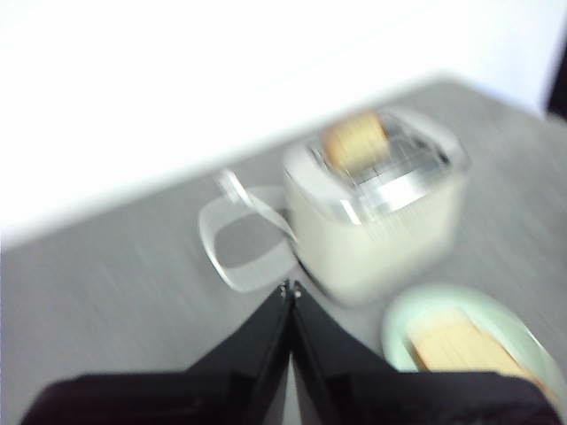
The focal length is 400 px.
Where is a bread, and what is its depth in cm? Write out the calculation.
Location: (355, 143)
Edge pixels: (344, 121), (365, 167)
Size in pixels = √((365 − 344)² + (167 − 121)²) = 51 px
Physical size ≈ 7.2 cm
Depth = focal length × physical size / size in pixels = 400 × 7.2 / 51 = 56.5 cm
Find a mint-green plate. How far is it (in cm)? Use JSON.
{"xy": [422, 301], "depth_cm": 59.4}
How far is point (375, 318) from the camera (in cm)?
58.8
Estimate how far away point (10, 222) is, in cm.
75.2
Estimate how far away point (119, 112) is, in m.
0.756
